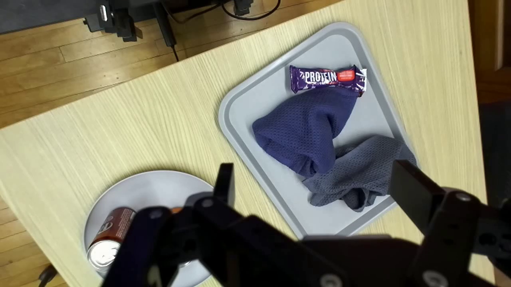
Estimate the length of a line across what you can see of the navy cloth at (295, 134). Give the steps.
Actual size ≈ 14.5 cm
Endpoints: (285, 165), (312, 89)
Size in pixels = √((312 − 285)² + (165 − 89)²) = 81 px
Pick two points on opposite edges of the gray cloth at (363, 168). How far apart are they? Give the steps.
Actual size ≈ 18.0 cm
Endpoints: (327, 203), (395, 140)
Size in pixels = √((395 − 327)² + (203 − 140)²) = 93 px
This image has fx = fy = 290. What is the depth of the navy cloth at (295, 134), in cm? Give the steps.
Distance from the camera = focal length × actual size ÷ size in pixels = 290 × 14.5 ÷ 81 = 51.9 cm
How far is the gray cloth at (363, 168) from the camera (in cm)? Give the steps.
Distance from the camera = focal length × actual size ÷ size in pixels = 290 × 18.0 ÷ 93 = 56.1 cm
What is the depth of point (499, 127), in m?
0.93
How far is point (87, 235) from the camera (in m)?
0.51
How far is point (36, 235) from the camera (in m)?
0.50
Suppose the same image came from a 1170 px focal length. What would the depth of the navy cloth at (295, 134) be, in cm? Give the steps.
Distance from the camera = focal length × actual size ÷ size in pixels = 1170 × 14.5 ÷ 81 = 209.4 cm
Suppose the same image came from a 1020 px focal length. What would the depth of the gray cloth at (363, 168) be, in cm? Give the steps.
Distance from the camera = focal length × actual size ÷ size in pixels = 1020 × 18.0 ÷ 93 = 197.4 cm
